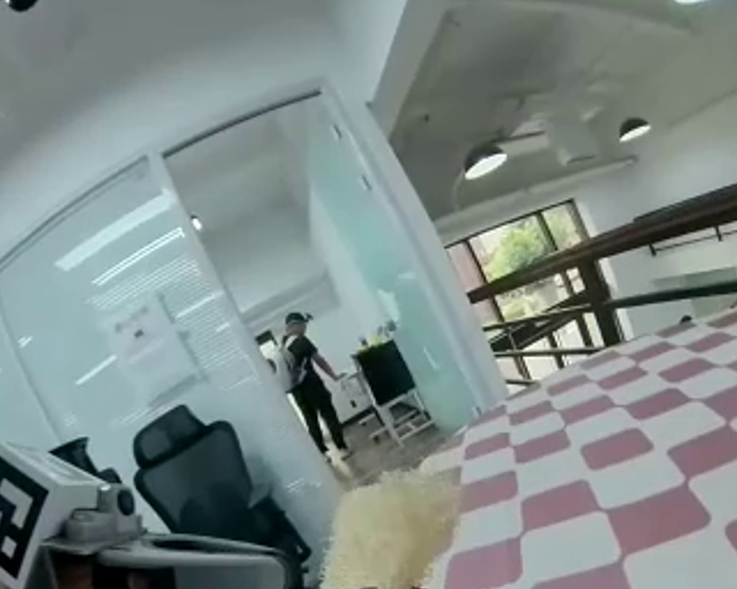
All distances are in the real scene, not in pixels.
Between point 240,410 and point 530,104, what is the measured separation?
5.002 metres

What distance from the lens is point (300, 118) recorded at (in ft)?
7.673

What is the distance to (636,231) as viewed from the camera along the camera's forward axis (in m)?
0.914

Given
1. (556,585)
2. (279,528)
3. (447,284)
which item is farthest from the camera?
(447,284)

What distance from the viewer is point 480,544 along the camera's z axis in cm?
29.4

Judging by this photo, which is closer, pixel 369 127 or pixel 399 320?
pixel 369 127

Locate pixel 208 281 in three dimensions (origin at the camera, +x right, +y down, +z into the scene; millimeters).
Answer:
(-734, -85, 1592)

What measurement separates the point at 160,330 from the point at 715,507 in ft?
6.015

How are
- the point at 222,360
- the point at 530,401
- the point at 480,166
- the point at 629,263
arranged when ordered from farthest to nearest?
the point at 629,263 > the point at 480,166 > the point at 222,360 > the point at 530,401

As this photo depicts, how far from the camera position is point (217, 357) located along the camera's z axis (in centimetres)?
152.6

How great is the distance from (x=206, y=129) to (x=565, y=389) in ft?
6.421

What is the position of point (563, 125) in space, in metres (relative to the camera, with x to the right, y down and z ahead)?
(2.485, -2.420, 4.366)

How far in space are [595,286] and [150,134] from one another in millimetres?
2135

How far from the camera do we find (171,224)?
1.620m

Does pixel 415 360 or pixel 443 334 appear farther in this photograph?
pixel 415 360

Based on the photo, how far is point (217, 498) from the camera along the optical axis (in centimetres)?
119.0

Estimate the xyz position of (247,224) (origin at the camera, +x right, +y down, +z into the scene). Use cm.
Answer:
(-130.3, -80.0, 387.7)

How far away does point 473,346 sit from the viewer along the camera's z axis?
175.6 centimetres

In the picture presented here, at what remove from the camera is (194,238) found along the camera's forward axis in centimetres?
162.7

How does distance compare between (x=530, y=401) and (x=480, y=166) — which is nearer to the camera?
(x=530, y=401)

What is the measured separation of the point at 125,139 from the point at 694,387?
7.642 feet

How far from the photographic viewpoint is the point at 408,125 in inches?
163.52

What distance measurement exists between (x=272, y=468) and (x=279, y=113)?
2.231 metres
